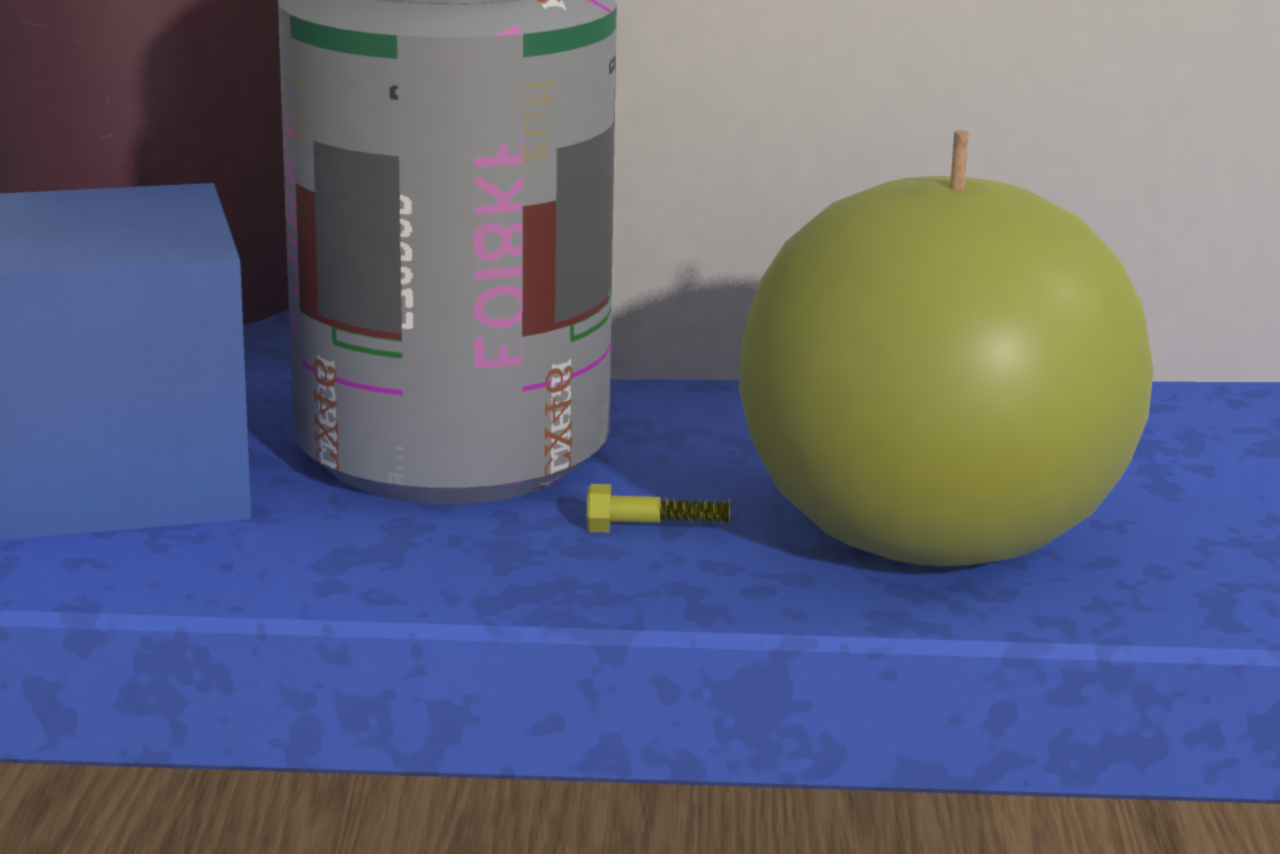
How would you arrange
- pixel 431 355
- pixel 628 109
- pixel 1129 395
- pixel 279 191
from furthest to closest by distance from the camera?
1. pixel 279 191
2. pixel 628 109
3. pixel 431 355
4. pixel 1129 395

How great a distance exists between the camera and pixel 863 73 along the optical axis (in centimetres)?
49.7

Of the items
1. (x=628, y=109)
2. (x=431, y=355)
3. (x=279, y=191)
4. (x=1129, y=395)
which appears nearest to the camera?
(x=1129, y=395)

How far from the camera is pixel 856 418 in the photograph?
400 millimetres

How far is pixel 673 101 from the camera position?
0.497 metres

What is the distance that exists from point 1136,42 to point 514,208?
149mm

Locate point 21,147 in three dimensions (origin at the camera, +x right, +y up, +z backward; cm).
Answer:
(-13.7, 6.2, -52.7)

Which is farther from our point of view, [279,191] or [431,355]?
[279,191]

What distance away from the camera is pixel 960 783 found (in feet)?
1.358

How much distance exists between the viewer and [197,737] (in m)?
0.415

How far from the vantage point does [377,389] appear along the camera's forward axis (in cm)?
44.2

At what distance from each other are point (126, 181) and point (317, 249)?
0.101m

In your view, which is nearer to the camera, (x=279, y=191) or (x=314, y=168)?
(x=314, y=168)

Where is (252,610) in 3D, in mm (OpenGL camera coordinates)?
(-67, -32, -411)

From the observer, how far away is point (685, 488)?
46.4 cm

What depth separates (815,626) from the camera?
1.344 feet

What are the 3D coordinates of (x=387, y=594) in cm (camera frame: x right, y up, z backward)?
(-4.4, -2.9, -41.8)

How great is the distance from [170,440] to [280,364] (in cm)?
8.9

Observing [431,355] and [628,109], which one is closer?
[431,355]

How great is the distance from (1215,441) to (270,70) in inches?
8.77

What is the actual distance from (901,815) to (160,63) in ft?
5.016

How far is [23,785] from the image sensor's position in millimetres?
1971

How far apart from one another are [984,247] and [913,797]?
1627 mm
